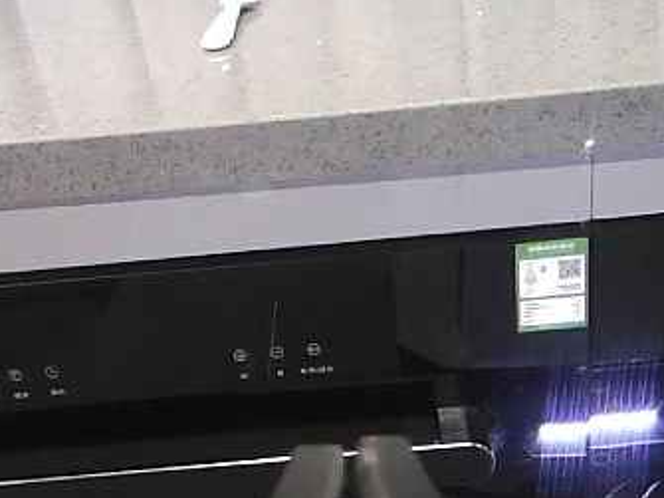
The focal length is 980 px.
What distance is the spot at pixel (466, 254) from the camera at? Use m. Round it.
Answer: The spot at pixel (466, 254) is at a depth of 0.62 m.
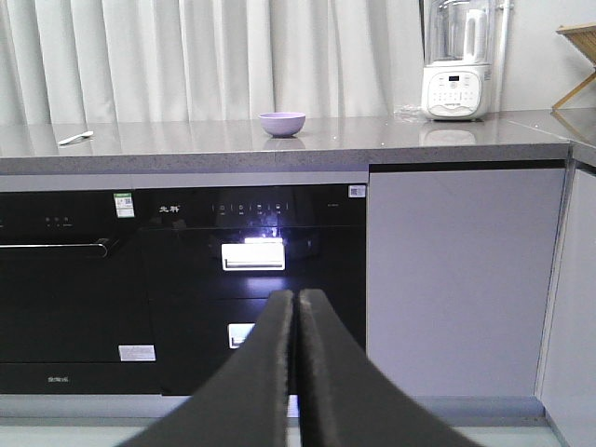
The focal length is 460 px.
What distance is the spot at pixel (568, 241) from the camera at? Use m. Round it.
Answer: The spot at pixel (568, 241) is at a depth of 1.09 m.
